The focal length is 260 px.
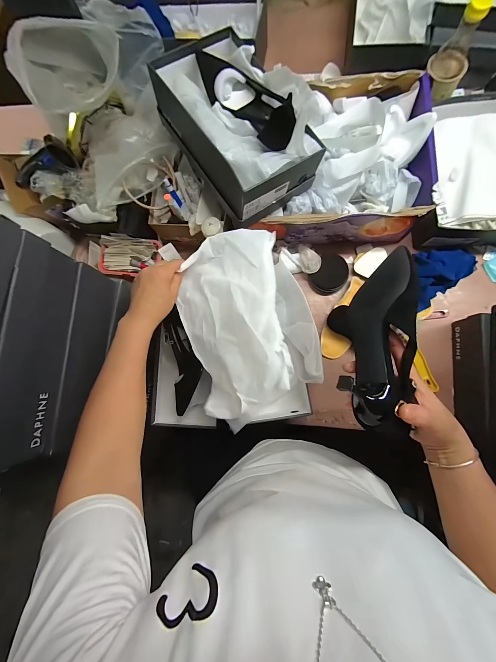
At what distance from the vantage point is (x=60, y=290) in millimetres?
378

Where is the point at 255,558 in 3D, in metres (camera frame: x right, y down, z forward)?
(0.006, 0.192, 0.217)

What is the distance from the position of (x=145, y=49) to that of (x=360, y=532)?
845 millimetres

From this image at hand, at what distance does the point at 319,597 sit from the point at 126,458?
9.38 inches

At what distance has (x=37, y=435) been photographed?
0.361 meters

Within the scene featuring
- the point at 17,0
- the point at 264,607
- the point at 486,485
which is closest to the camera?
the point at 264,607

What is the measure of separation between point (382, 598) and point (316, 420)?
0.420m

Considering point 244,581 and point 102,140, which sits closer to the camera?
point 244,581

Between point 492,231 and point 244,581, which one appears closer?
point 244,581

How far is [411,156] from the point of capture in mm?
531

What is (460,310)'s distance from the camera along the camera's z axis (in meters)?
0.594

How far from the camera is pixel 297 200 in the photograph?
52.2 centimetres

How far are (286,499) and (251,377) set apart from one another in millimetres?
148

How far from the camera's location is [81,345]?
0.428m

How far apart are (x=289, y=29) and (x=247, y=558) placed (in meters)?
1.375

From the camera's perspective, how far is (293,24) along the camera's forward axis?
0.857 m

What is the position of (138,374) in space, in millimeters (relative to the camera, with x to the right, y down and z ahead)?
(-155, 61, 364)

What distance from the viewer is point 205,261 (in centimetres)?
45.4

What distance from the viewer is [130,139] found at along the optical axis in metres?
0.527

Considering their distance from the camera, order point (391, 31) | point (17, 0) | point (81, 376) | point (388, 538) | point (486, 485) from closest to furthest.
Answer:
point (388, 538)
point (486, 485)
point (81, 376)
point (17, 0)
point (391, 31)

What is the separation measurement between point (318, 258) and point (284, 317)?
17.6 centimetres

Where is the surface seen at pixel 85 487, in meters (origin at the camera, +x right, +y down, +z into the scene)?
(-0.177, 0.170, 0.280)

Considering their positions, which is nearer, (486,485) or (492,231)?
(486,485)
